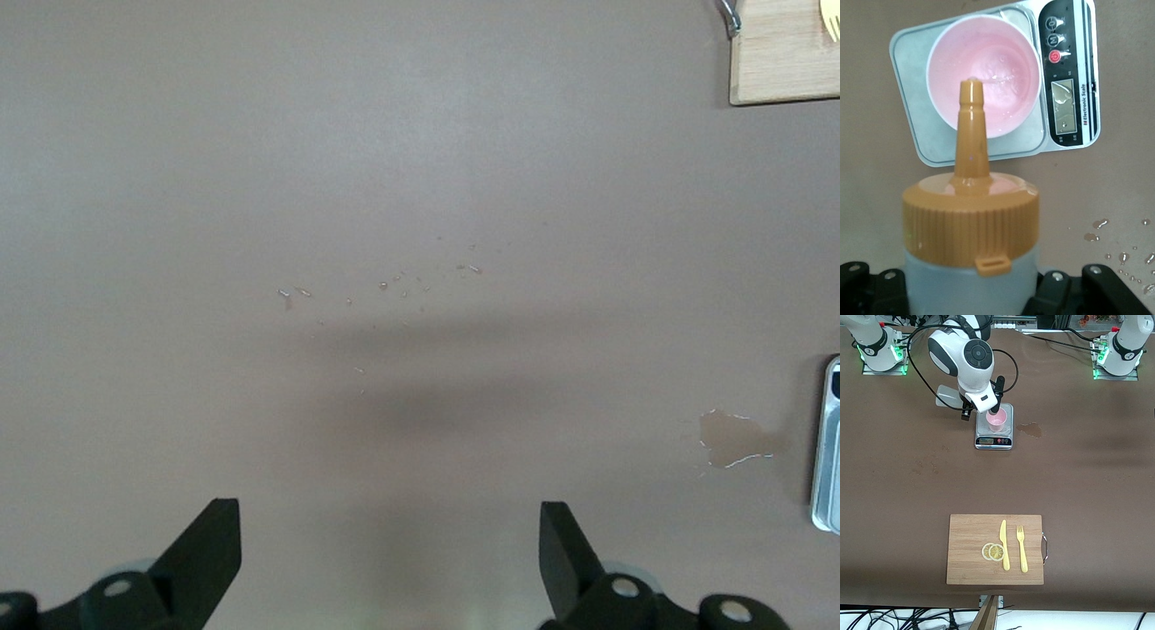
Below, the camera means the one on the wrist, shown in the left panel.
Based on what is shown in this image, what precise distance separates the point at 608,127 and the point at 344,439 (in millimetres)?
428

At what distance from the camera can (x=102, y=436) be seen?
587mm

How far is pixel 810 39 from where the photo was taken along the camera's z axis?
46.6 cm

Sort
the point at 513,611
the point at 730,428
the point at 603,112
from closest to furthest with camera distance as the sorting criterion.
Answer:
the point at 603,112 < the point at 730,428 < the point at 513,611

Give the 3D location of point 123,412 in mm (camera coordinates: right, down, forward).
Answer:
(-344, 106, 579)

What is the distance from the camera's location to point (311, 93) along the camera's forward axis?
49.9cm

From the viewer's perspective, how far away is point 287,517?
0.599 m

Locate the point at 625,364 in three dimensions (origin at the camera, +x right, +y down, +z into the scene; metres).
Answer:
(0.216, 0.047, 0.544)

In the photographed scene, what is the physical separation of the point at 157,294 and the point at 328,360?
198mm

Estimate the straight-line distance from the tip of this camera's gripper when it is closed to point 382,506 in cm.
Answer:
45.5

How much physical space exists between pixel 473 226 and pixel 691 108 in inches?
9.34

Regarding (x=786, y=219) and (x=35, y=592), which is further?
(x=35, y=592)

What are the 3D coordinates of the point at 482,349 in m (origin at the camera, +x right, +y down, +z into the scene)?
(0.062, 0.031, 0.547)

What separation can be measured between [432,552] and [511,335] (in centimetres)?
27.8

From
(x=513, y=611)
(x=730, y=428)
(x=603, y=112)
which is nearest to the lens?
(x=603, y=112)

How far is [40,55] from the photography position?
502 millimetres

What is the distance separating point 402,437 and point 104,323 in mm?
353

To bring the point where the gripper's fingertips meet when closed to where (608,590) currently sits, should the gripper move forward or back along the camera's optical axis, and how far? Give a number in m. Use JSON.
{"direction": "back", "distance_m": 0.061}

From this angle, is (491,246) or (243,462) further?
(243,462)

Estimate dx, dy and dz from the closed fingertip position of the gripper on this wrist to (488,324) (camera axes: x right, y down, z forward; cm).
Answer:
(7.9, -5.8, 37.7)

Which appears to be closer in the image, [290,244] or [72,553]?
[290,244]

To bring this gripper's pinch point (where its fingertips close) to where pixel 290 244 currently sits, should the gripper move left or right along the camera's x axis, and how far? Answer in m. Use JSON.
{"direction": "left", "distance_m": 0.129}

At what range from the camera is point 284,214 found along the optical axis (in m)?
0.525

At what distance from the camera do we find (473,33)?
0.482m

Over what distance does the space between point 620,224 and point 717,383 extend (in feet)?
0.678

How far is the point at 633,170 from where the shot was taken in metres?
0.502

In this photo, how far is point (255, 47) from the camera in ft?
1.614
